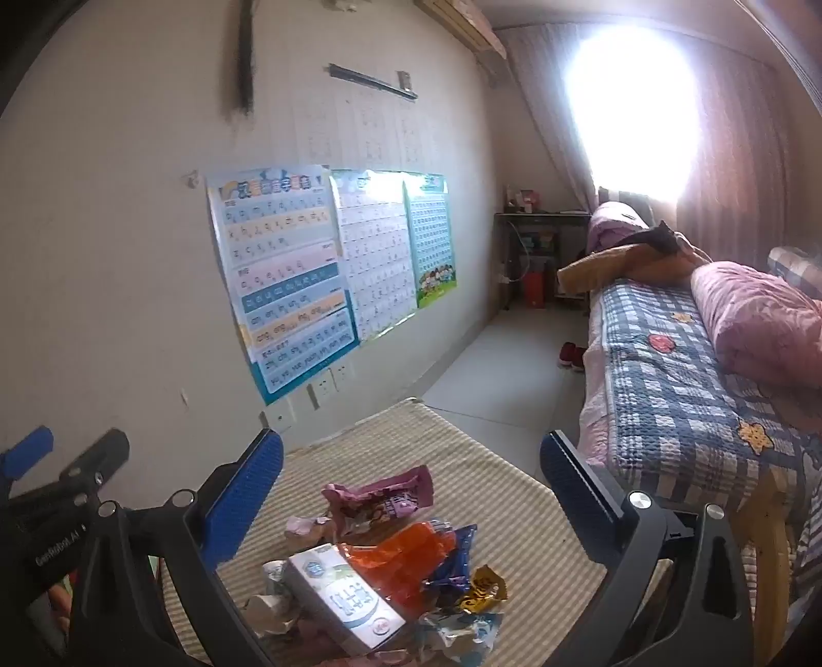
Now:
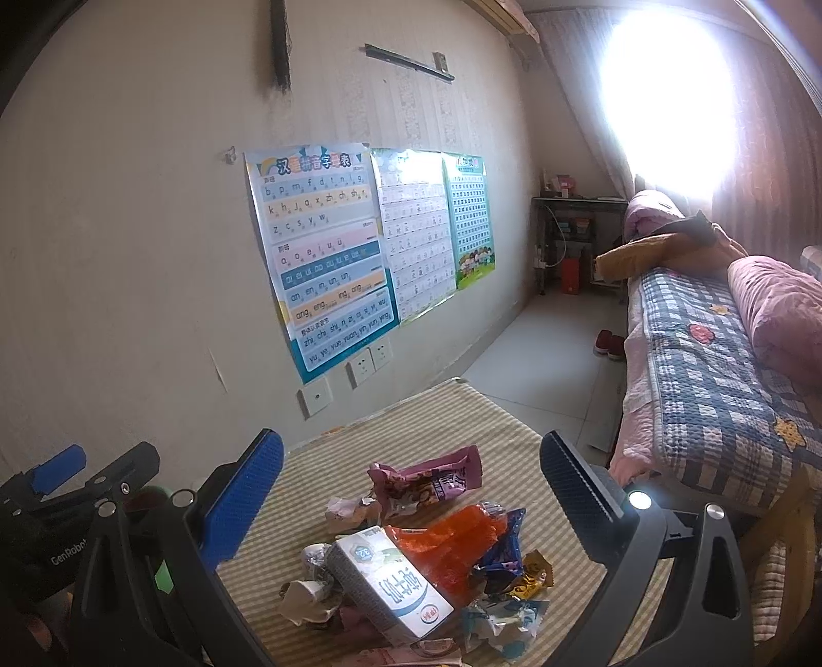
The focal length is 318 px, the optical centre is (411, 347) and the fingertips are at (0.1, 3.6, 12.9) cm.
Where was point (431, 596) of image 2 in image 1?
[382, 610]
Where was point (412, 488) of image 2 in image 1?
[366, 507]
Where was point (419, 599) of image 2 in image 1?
[371, 612]
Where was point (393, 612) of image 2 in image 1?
[345, 624]
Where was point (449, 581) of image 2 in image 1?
[402, 595]
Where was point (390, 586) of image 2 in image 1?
[342, 600]
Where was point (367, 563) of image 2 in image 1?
[318, 578]
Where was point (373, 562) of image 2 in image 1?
[325, 577]
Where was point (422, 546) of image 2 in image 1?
[373, 562]
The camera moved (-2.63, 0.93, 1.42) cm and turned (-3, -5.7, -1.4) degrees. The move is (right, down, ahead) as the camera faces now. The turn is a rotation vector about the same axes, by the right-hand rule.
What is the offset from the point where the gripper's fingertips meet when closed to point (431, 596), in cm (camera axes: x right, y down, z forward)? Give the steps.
Same point in image 1: (382, 610)
Lens distortion: too large to triangulate
Depth by eye: about 20.7 cm
Right of the camera: about 1.7 cm
Down from the camera: about 21.2 cm
From the fingertips = (right, down, depth) - fingertips = (1.7, 21.2, 20.7) - (0.1, 3.6, 12.9) = (1.6, 17.6, 7.8) cm
Would the fingertips close on that exact spot? no
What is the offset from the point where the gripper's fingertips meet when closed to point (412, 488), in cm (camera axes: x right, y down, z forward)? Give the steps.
Same point in image 1: (366, 507)
Lens distortion: too large to triangulate
Depth by eye: about 35.2 cm
Right of the camera: about 0.2 cm
Down from the camera: about 16.9 cm
From the fingertips = (right, down, depth) - fingertips = (0.2, 16.9, 35.2) - (0.1, 3.6, 12.9) = (0.1, 13.3, 22.3) cm
Would the fingertips close on that exact spot? no
